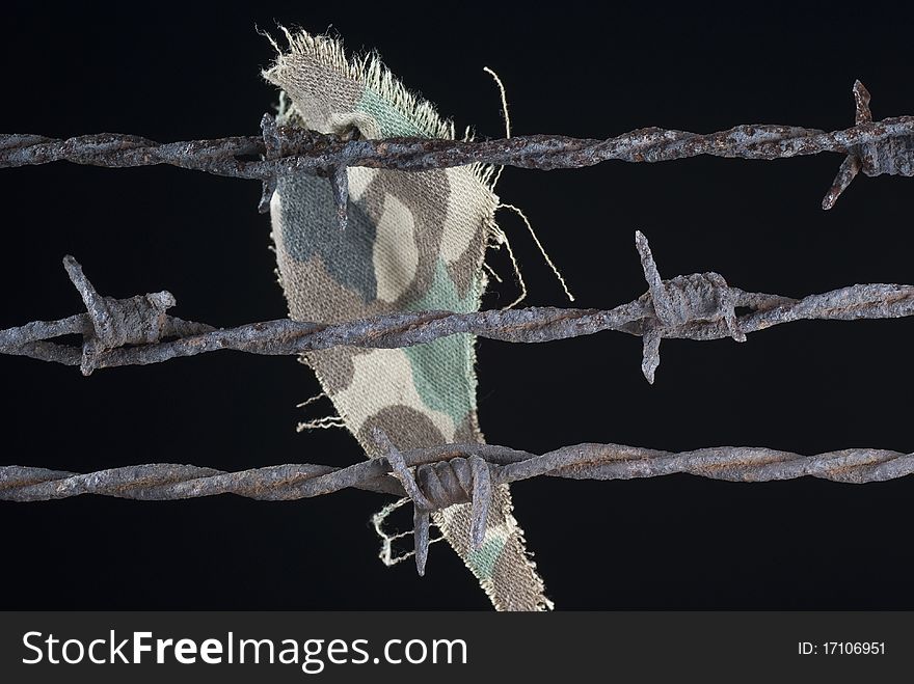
Tell me the distance between point (x=111, y=147) and the camouflage fabric scrap at (x=388, y=277). Round it. Don't use digits.
=> three inches
Does the wire barb at (x=682, y=305) fall at a range of less than 7 inches from the camera?
=> no
What's the camera depth reading for the camouflage fabric scrap at (x=388, y=277)? Round it. Don't use digits.
=> sixteen inches
From the camera's point of view, is point (x=156, y=490) or point (x=344, y=391) farther away?
=> point (x=344, y=391)
Tell me how far into the scene point (x=111, y=147) sits, measured from the camera. Round it. Don't use digits.
=> fourteen inches
Can you estimate how far the wire barb at (x=682, y=305) is from point (x=344, y=391)? Round it. Don't use digits.
=> four inches
